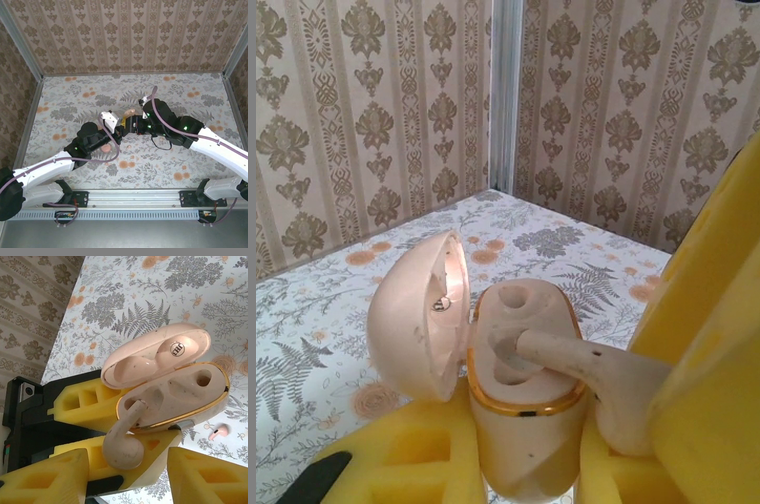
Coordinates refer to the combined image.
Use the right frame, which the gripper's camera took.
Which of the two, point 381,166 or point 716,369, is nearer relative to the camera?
point 716,369

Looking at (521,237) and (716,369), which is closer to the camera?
(716,369)

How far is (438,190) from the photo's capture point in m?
0.798

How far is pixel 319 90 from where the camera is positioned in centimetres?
55.7

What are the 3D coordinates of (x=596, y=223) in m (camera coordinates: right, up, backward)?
(0.176, 0.057, -0.807)

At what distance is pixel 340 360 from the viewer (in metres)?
0.435

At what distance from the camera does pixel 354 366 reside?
0.428 meters

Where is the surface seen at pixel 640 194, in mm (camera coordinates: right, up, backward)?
(238, 102, -724)

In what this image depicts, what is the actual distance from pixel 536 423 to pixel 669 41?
2.241 feet

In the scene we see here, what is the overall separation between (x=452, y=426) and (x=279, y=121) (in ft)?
1.901

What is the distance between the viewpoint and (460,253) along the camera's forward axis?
108 mm

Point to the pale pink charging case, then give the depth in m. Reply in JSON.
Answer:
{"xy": [522, 420], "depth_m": 0.064}

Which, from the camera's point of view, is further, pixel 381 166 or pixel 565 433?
pixel 381 166

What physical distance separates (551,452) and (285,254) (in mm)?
629

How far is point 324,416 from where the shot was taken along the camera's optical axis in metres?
0.376

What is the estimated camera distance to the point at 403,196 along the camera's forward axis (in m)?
0.734

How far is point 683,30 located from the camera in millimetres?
586

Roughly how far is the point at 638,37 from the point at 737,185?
655 millimetres
